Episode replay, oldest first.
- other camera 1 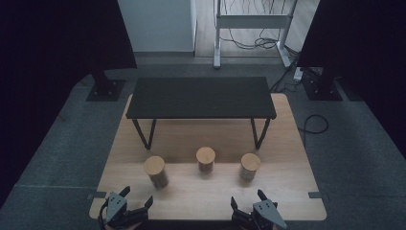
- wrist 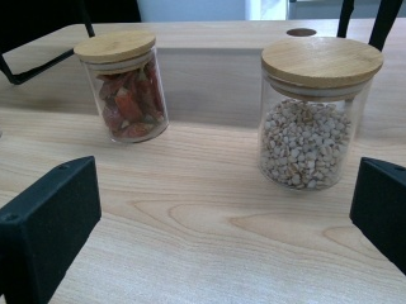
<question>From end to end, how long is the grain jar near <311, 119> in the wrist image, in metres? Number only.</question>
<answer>0.105</answer>
